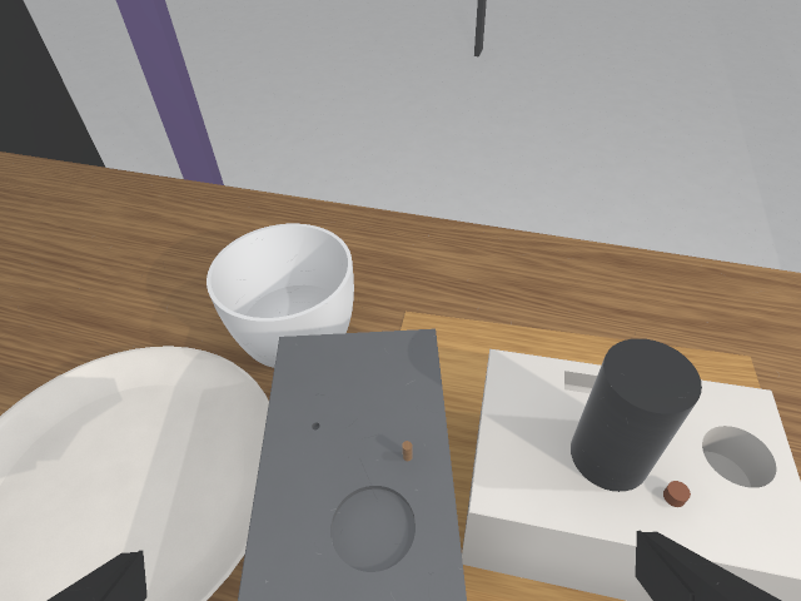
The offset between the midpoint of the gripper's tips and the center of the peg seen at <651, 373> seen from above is 13.0cm.
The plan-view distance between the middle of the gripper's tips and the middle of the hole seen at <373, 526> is 5.4cm.
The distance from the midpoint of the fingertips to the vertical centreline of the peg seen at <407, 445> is 8.5cm.
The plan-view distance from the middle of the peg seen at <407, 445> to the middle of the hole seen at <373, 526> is 3.6cm.
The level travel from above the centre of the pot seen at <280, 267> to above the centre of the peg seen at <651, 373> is 23.6cm.
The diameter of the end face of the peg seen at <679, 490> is 0.9cm.
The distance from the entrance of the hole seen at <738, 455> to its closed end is 2.6cm.
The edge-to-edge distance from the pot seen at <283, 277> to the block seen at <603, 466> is 10.8cm.
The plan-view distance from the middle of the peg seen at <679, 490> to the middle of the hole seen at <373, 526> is 13.6cm.
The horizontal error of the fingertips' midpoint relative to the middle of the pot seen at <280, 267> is 24.9cm.
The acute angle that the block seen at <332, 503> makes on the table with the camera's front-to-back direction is 0 degrees.
